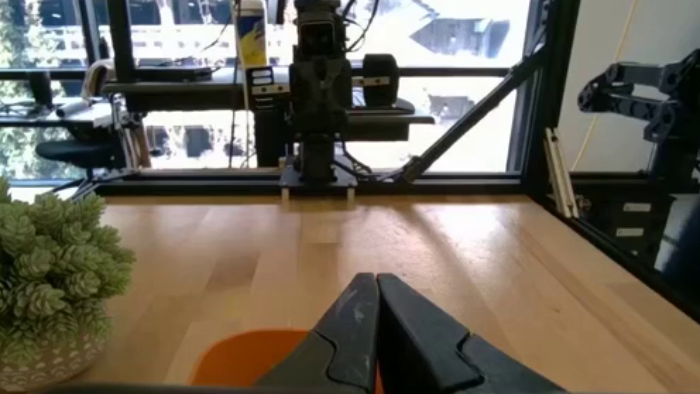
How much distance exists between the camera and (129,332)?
38.6 centimetres

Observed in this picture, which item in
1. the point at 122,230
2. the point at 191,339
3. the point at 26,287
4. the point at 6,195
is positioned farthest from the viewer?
the point at 122,230

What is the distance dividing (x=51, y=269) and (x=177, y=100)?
2.790 feet

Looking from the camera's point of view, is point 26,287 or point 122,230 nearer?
point 26,287

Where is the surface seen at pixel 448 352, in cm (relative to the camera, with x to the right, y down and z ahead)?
(1.4, 2.3, 6.8)

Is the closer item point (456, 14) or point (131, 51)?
point (131, 51)

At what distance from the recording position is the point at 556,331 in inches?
16.23

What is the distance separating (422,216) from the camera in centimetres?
68.0

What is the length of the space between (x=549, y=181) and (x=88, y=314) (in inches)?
27.42

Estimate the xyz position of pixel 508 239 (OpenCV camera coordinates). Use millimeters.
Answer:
(205, 56, 607)

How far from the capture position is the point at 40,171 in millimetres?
3351

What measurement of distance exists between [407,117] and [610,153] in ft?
1.43

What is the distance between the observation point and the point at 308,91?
21.71 inches

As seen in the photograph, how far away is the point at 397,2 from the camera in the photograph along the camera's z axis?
2351 millimetres

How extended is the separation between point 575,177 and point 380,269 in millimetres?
465

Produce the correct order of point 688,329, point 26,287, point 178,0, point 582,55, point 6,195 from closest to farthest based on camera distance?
point 26,287, point 6,195, point 688,329, point 582,55, point 178,0

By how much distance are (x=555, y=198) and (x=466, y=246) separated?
223 millimetres

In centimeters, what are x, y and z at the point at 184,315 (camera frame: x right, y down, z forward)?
(-15.5, 11.1, 41.4)

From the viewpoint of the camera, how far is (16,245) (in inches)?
10.60

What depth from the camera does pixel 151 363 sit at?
34.9cm

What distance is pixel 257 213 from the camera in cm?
67.1

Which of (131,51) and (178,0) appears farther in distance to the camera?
(178,0)

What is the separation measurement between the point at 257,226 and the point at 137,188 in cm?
25.8
